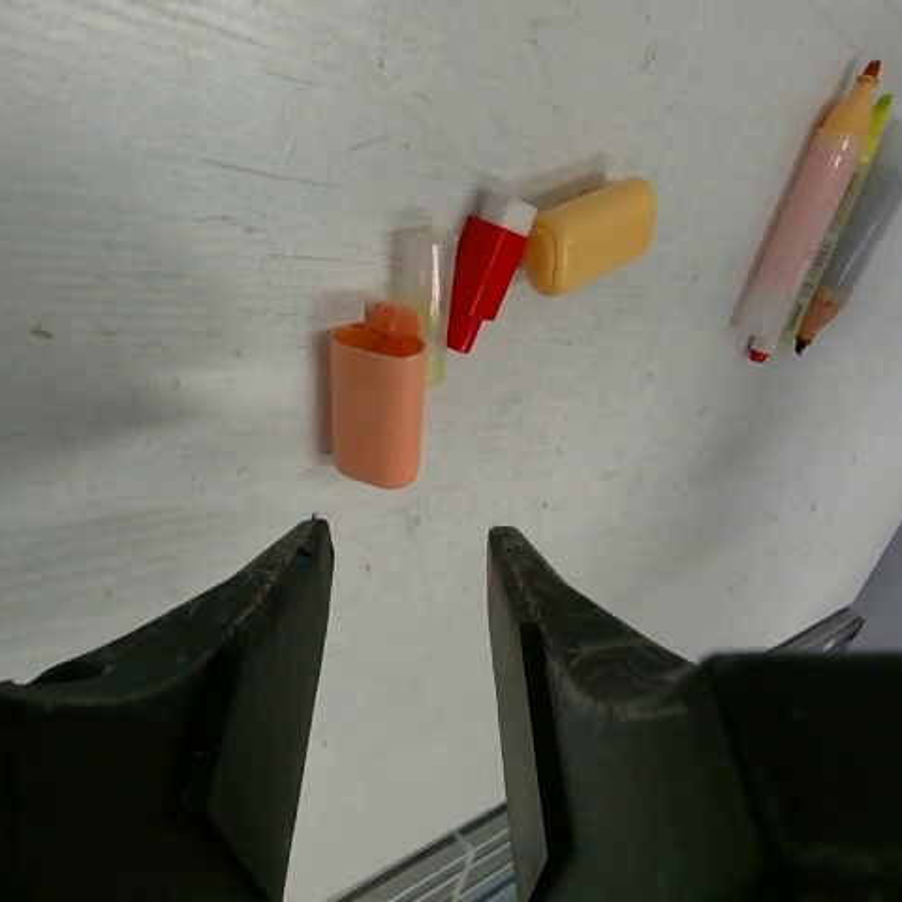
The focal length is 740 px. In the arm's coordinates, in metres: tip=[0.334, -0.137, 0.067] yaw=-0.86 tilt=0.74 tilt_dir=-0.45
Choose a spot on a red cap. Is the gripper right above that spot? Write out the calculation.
Red cap: pixel (482, 282)
Spot straight below the gripper: (274, 431)
Offset right in the picture ~ 0.056 m
Offset up in the picture ~ 0.028 m
Picture right, in the arm's axes = (cos(yaw), sin(yaw)) = (cos(-0.86), sin(-0.86)) = (0.652, -0.758)
Picture up, in the arm's axes = (-sin(yaw), cos(yaw)) = (0.758, 0.652)
Move = offset right * picture right + offset up * picture up = 0.056 * (0.652, -0.758) + 0.028 * (0.758, 0.652) = (0.058, -0.024) m
New position = tip + move = (0.334, -0.137) + (0.058, -0.024) = (0.392, -0.161) m
Distance to move = sqrt(0.058**2 + (-0.024)**2) = 0.063 m
Lined up (within 0.02 m)? 0.063 >= 0.02, so no
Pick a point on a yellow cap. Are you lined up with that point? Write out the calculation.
Yellow cap: pixel (590, 235)
Spot straight below the gripper: (274, 431)
Offset right in the picture ~ 0.087 m
Offset up in the picture ~ 0.036 m
Picture right, in the arm's axes = (cos(yaw), sin(yaw)) = (cos(-0.86), sin(-0.86)) = (0.652, -0.758)
Picture up, in the arm's axes = (-sin(yaw), cos(yaw)) = (0.758, 0.652)
Move = offset right * picture right + offset up * picture up = 0.087 * (0.652, -0.758) + 0.036 * (0.758, 0.652) = (0.084, -0.042) m
New position = tip + move = (0.334, -0.137) + (0.084, -0.042) = (0.418, -0.179) m
Distance to move = sqrt(0.084**2 + (-0.042)**2) = 0.094 m
Lined up (within 0.02 m)? 0.094 >= 0.02, so no
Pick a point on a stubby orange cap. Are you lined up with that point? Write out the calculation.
Stubby orange cap: pixel (378, 404)
Spot straight below the gripper: (274, 431)
Offset right in the picture ~ 0.019 m
Offset up in the picture ~ 0.009 m
Picture right, in the arm's axes = (cos(yaw), sin(yaw)) = (cos(-0.86), sin(-0.86)) = (0.652, -0.758)
Picture up, in the arm's axes = (-sin(yaw), cos(yaw)) = (0.758, 0.652)
Move = offset right * picture right + offset up * picture up = 0.019 * (0.652, -0.758) + 0.009 * (0.758, 0.652) = (0.019, -0.009) m
New position = tip + move = (0.334, -0.137) + (0.019, -0.009) = (0.353, -0.146) m
Distance to move = sqrt(0.019**2 + (-0.009)**2) = 0.021 m
Lined up (within 0.02 m)? 0.021 >= 0.02, so no
